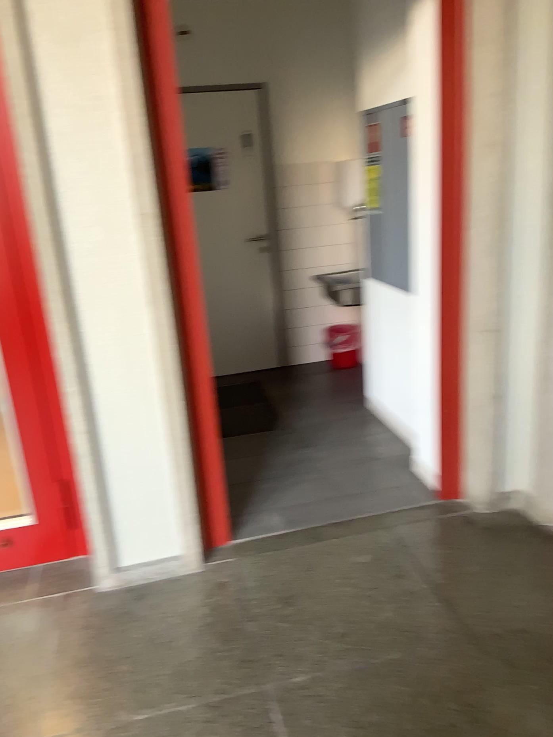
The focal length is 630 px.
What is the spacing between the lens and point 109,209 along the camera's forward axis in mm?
2101

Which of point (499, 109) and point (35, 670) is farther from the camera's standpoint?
point (499, 109)

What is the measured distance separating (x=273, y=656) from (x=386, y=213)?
237 centimetres

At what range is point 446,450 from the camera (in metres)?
2.79

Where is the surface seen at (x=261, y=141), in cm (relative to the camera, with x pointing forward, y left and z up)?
(447, 11, 161)

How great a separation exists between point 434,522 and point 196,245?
259cm

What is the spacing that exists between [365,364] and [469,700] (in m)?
2.54

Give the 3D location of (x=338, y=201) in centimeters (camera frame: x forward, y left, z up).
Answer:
(467, -46, 124)

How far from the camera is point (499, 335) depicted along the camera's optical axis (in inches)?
99.8

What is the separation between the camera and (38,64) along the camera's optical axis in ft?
6.27

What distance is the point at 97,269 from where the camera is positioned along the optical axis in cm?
215

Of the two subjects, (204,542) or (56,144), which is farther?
(204,542)

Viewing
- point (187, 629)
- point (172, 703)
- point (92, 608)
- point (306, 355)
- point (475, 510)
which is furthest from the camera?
point (306, 355)

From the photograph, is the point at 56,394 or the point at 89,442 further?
the point at 56,394

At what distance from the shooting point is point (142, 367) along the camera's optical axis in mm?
2276

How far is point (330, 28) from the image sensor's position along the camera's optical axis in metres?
4.35

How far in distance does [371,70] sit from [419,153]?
0.99 m

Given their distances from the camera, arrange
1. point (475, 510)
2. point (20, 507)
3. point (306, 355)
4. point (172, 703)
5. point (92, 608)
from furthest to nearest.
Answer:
point (306, 355) → point (475, 510) → point (20, 507) → point (92, 608) → point (172, 703)

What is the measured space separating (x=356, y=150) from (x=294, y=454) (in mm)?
2316

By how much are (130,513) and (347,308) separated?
2.87 meters

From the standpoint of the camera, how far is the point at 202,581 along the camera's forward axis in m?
2.42

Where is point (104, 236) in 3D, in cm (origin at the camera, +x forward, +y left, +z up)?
(212, 58, 44)

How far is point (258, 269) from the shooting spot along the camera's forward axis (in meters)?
4.71
